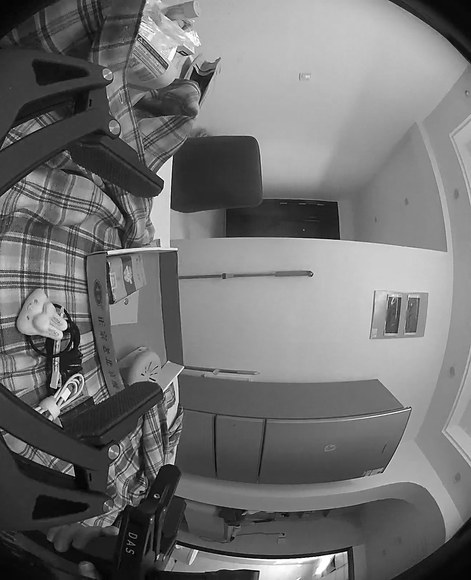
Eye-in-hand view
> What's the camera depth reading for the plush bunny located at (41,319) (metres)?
0.145 m.
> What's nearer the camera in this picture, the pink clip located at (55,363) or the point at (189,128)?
The pink clip located at (55,363).
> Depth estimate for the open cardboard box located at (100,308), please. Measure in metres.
0.236 m.
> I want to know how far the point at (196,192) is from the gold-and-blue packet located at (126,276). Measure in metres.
0.880 m.
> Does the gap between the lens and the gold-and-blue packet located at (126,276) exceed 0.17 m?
Yes.
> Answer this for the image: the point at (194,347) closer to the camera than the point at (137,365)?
No.
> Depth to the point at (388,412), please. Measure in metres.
0.785 m.
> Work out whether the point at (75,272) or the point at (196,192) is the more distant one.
The point at (196,192).
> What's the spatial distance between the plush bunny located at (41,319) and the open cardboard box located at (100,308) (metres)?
0.092 m.
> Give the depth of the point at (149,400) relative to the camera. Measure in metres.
0.092 m.
